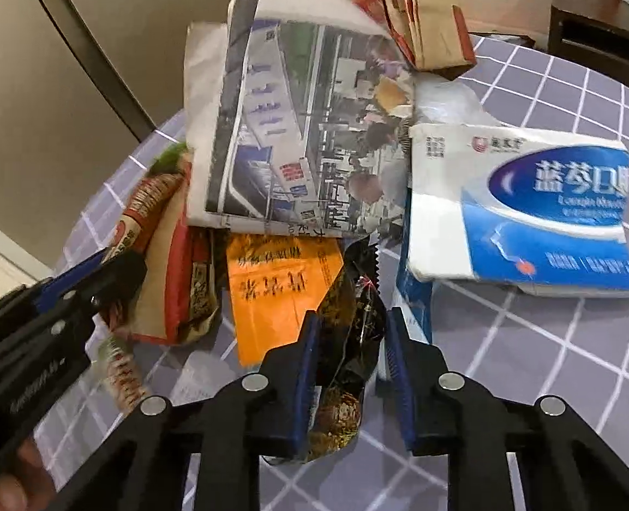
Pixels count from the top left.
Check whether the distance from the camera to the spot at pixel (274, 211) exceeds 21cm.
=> No.
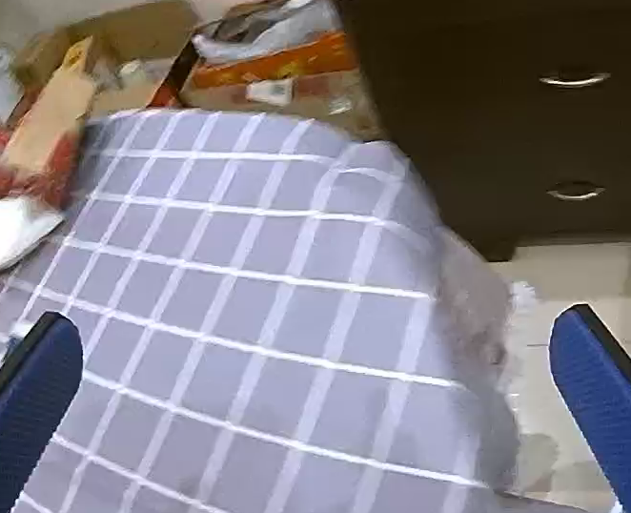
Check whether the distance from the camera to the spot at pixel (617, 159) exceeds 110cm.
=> No.
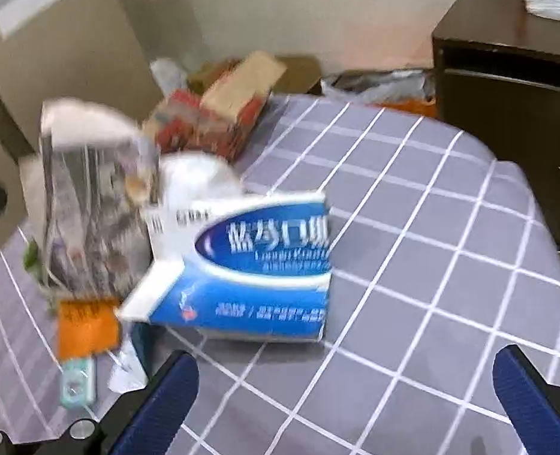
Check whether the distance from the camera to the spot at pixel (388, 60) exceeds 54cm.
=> Yes.
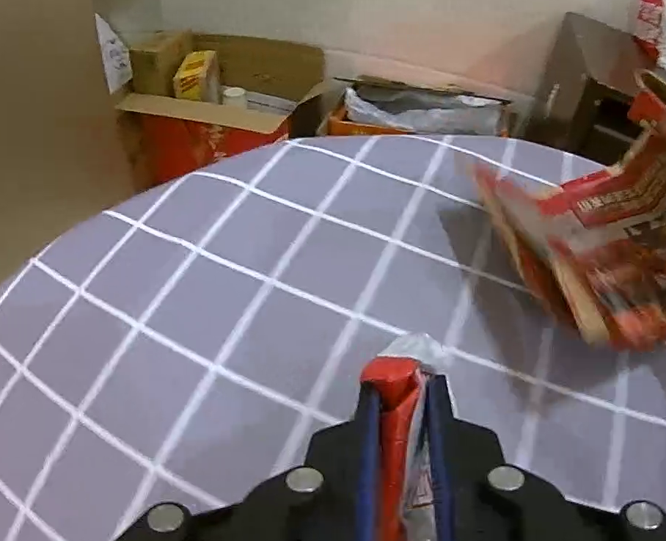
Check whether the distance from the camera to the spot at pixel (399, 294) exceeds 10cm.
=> Yes.
